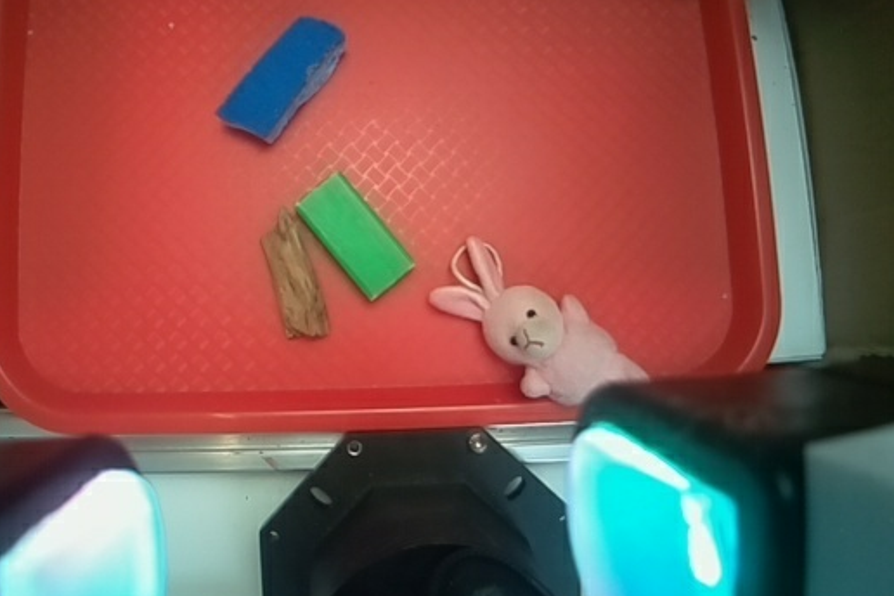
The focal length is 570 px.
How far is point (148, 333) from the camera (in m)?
0.286
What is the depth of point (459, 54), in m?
0.299
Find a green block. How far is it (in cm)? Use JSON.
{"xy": [356, 236], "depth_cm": 27.9}
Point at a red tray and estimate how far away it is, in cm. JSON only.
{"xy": [570, 54], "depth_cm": 30.0}
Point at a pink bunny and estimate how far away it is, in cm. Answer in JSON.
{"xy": [537, 324], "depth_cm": 25.7}
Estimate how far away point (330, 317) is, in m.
0.289
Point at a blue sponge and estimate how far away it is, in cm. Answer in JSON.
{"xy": [281, 80], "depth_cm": 28.0}
